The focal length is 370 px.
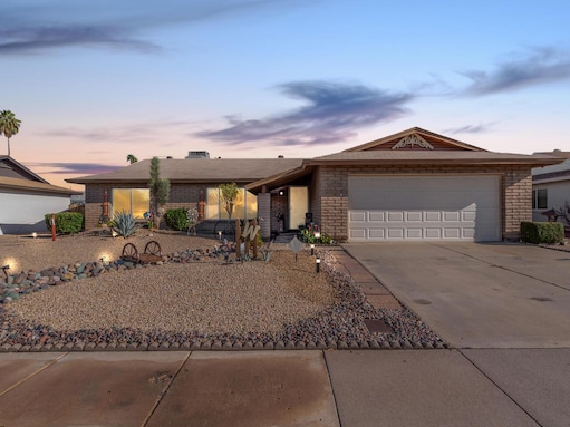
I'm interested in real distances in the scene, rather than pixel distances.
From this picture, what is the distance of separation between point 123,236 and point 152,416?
48.1 ft

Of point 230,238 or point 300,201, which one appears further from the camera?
point 300,201

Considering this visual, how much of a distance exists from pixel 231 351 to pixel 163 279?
3.98 metres

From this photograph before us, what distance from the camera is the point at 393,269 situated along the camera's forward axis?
30.0ft

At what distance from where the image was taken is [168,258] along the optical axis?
10799 mm

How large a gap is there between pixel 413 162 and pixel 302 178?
7054 mm

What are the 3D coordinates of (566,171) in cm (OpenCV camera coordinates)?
(1747, -263, 2287)

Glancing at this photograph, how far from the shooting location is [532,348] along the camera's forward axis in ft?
14.6

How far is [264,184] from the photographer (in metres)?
15.7

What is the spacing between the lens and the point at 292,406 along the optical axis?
3.25 m

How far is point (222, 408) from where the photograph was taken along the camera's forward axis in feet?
10.5

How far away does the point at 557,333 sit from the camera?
489 cm

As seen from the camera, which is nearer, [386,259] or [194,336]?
[194,336]

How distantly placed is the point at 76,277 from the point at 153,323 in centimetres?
431

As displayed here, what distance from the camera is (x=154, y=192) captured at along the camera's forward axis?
63.0 feet

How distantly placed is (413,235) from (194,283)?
9697 millimetres

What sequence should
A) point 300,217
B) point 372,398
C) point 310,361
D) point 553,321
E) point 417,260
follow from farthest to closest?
point 300,217 > point 417,260 > point 553,321 > point 310,361 > point 372,398

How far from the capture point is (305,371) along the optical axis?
3.91 metres

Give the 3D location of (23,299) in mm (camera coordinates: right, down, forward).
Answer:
(-4798, 1581, 6732)

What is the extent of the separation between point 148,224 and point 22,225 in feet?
29.2

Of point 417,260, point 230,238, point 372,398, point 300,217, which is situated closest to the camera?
point 372,398

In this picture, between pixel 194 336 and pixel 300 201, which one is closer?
pixel 194 336

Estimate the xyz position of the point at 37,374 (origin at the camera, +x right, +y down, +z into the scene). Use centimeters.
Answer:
(-266, 173, 393)
